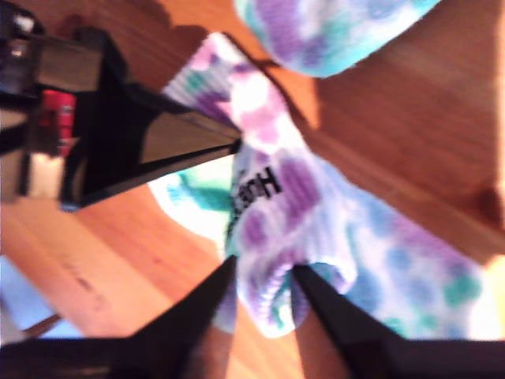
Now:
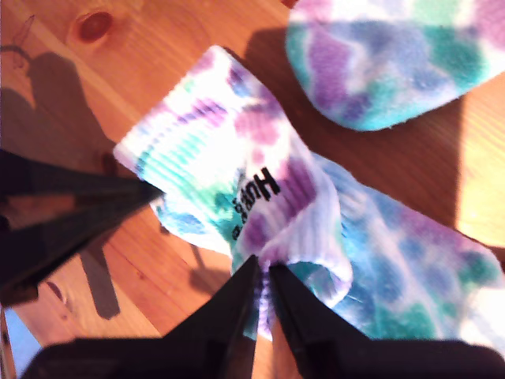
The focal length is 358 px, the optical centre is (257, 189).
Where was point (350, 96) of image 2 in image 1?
[306, 42]
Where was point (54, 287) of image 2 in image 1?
[82, 282]
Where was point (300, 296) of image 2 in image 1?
on the gripper
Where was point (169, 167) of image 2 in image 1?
hidden
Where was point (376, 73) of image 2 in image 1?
[329, 11]
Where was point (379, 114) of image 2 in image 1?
[338, 55]
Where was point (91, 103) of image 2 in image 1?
hidden
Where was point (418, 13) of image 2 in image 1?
out of view
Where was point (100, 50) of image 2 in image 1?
hidden
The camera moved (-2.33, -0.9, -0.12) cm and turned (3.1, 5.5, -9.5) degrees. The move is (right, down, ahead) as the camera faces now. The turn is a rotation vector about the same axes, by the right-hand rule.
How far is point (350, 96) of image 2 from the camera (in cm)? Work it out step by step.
In image 1: (306, 42)
Lens distortion: small
Corrected for the turn = (306, 42) rotated by (-3.1, -5.5, 9.5) degrees = (292, 73)
Disparity in x = 292 - 350 = -58 px
Pixels from centre = 292 - 257 = 35 px
Depth = (focal length * move right - pixels from centre * move ahead) / disparity = (358 * (-2.33) - 35 * (-0.12)) / (-58) = (-834.14 - (-4.2)) / (-58) = -829.94 / (-58) = 14.3 cm
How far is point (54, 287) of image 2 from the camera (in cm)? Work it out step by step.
In image 1: (82, 282)
Lens distortion: small
Corrected for the turn = (82, 282) rotated by (-3.1, -5.5, 9.5) degrees = (19, 273)
Disparity in x = 19 - 54 = -35 px
Pixels from centre = 19 - 257 = -238 px
Depth = (focal length * move right - pixels from centre * move ahead) / disparity = (358 * (-2.33) - (-238) * (-0.12)) / (-35) = (-834.14 - 28.56) / (-35) = -862.7 / (-35) = 24.6 cm
